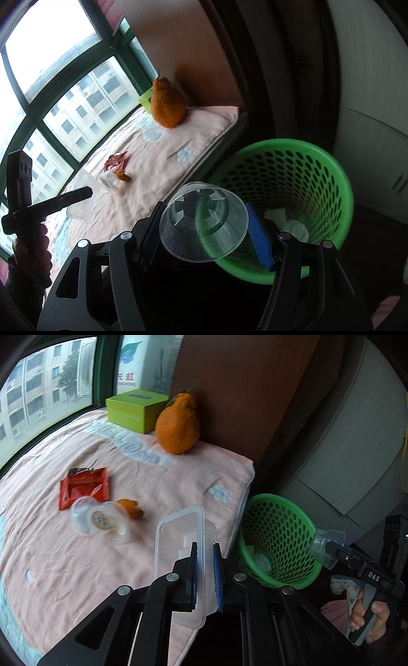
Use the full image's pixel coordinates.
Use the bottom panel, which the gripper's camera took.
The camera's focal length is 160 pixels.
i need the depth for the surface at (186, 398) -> about 27.8 cm
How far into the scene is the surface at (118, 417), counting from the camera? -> about 38.0 cm
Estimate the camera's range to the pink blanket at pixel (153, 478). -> about 29.4 cm
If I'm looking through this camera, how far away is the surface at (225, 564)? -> about 9.3 cm
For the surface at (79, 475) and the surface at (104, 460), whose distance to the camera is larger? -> the surface at (104, 460)
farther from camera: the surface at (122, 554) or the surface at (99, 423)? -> the surface at (99, 423)
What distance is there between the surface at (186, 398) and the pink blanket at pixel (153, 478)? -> about 19.0 cm
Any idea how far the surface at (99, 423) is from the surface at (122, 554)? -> about 49.0 cm
